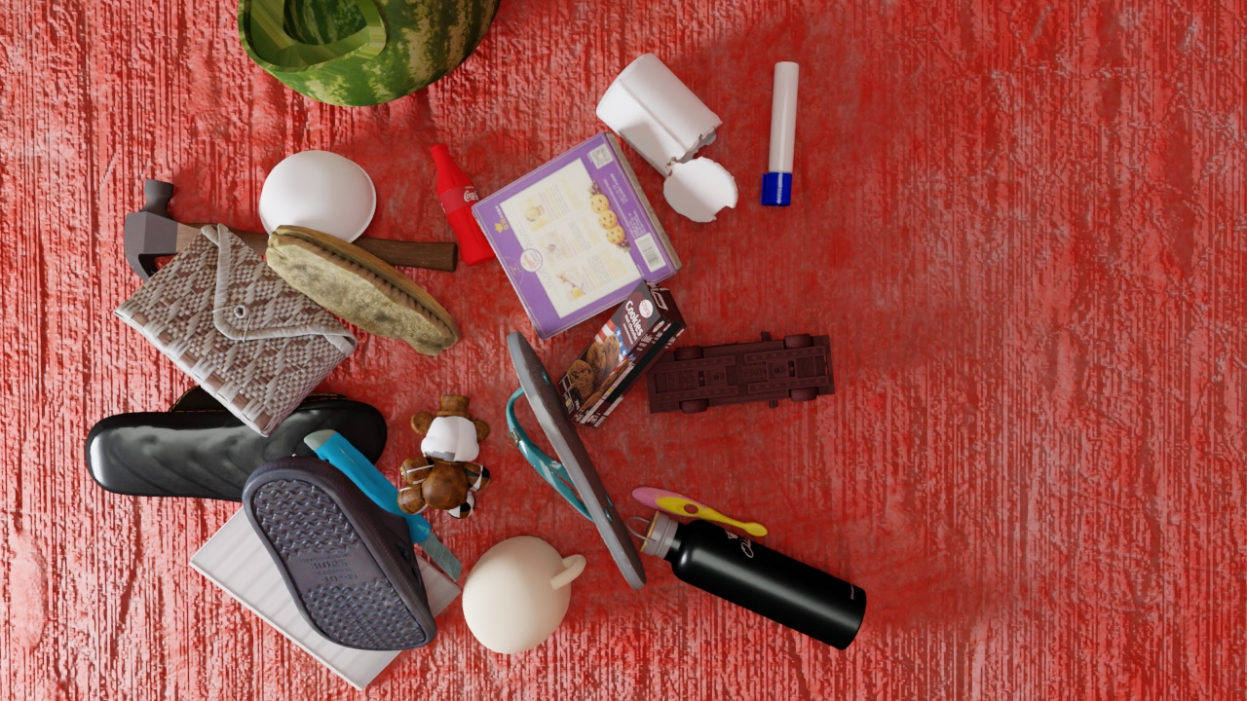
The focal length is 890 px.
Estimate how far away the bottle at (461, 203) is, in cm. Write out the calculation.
Edge pixels: (438, 144), (482, 263)
True size ≈ 12.3 cm
Apparent size = √((482 - 438)² + (263 - 144)²) = 127 px
Depth = focal length · true size / apparent size = 890 · 12.3 / 127 = 86.2 cm
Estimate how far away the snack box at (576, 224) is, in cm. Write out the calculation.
Edge pixels: (504, 272), (647, 197)
True size ≈ 14.9 cm
Apparent size = √((647 - 504)² + (272 - 197)²) = 161 px
Depth = focal length · true size / apparent size = 890 · 14.9 / 161 = 82.4 cm
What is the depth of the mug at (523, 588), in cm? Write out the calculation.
Edge pixels: (539, 537), (492, 651)
True size ≈ 11.5 cm
Apparent size = √((539 - 492)² + (651 - 537)²) = 123 px
Depth = focal length · true size / apparent size = 890 · 11.5 / 123 = 83.2 cm
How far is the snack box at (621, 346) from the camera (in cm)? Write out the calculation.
Edge pixels: (672, 295), (568, 414)
True size ≈ 14.5 cm
Apparent size = √((672 - 568)² + (414 - 295)²) = 158 px
Depth = focal length · true size / apparent size = 890 · 14.5 / 158 = 81.7 cm
